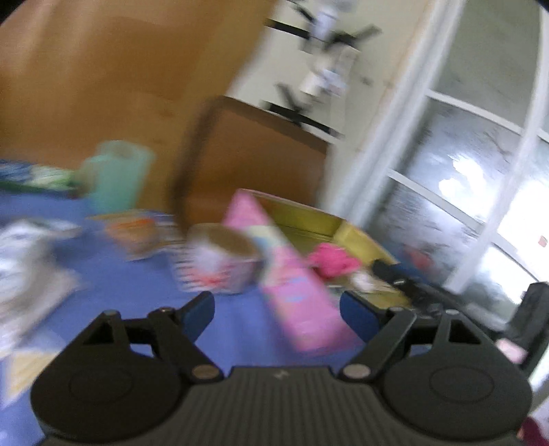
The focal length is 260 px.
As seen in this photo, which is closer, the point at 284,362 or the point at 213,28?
the point at 284,362

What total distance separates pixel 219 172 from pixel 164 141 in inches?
4.83

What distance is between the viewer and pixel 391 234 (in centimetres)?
64.5

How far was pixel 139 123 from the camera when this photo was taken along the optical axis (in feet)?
1.216

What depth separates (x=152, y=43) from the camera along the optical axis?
0.963 feet

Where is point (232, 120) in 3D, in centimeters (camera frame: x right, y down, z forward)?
(-9.0, -21.3, 43.5)

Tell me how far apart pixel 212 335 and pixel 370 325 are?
0.569 ft

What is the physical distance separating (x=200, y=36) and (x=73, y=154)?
30.5 centimetres

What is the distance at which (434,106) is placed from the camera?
54.9 cm

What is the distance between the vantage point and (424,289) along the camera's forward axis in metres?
0.185

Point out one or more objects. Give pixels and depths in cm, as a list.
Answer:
- striped paper cup [219, 261]: 27.7 cm
- box [308, 220]: 57.1 cm
- mint green cup [116, 178]: 31.5 cm
- blue table [137, 292]: 23.1 cm

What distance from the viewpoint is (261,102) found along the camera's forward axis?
468mm

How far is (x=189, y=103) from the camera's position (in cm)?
39.7

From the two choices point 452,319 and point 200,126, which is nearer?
point 452,319

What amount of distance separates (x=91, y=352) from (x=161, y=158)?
0.443 m

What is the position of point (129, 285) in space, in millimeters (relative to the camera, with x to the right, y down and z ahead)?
(-160, 53, 233)

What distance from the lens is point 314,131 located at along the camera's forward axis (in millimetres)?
564

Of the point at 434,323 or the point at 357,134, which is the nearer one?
the point at 434,323
